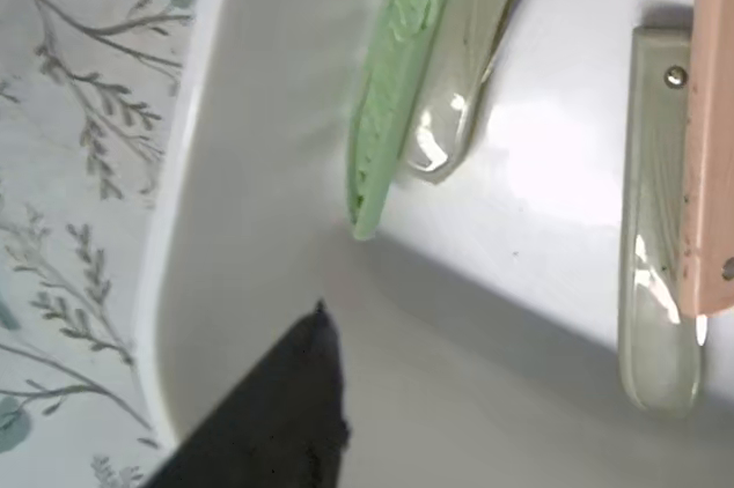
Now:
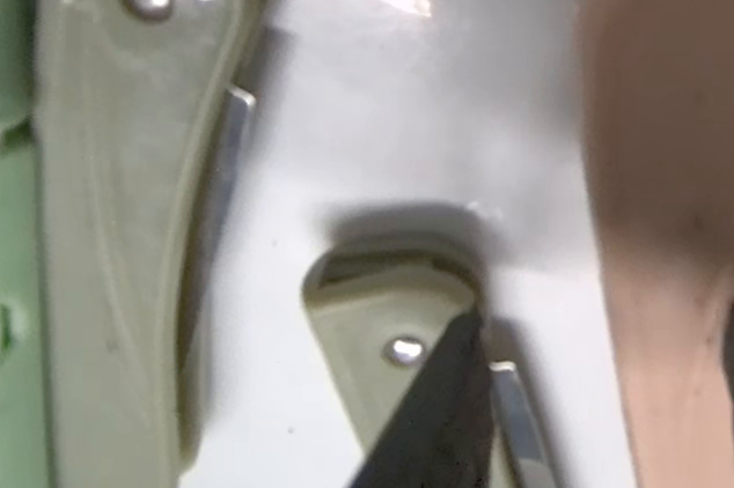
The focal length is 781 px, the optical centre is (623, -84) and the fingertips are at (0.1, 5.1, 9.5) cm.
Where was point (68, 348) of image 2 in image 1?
[446, 35]
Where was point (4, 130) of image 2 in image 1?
out of view
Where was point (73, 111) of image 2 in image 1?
out of view
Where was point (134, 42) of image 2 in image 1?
out of view
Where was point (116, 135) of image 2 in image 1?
out of view
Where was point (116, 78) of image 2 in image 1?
out of view
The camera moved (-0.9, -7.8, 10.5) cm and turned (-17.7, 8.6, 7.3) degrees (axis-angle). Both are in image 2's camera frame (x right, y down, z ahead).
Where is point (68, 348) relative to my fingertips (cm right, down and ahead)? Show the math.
Match in image 1: (446, 35)
Lens distortion: small
Corrected for the turn = (446, 35) rotated by (17.7, -8.6, -7.3) degrees = (320, -178)
Parallax in y = -178 − 348 = -526 px
Pixels from centre = -178 − (-84) = -94 px
Depth = (focal length × move down − pixels from centre × move ahead) ÷ parallax = (781 × (-7.8) − (-94) × 10.5) ÷ (-526) = (-6091.8 − (-987)) ÷ (-526) = -5104.8 ÷ (-526) = 9.7 cm
Right of the camera ≈ -6.9 cm
Down from the camera ≈ 5.0 cm
From the fingertips = (right, down, depth) − fingertips = (-6.9, 5.0, 9.7) − (0.1, 5.1, 9.5) = (-7.0, -0.1, 0.2) cm
Between the fingers? no
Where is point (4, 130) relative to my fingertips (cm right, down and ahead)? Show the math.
Match in image 1: out of view, so can't triangulate
Estimated depth ≈ 8.7 cm
Right of the camera ≈ -6.9 cm
Down from the camera ≈ 2.2 cm
From the fingertips = (right, down, depth) − fingertips = (-6.9, 2.2, 8.7) − (0.1, 5.1, 9.5) = (-7.0, -2.9, -0.8) cm
Between the fingers? no
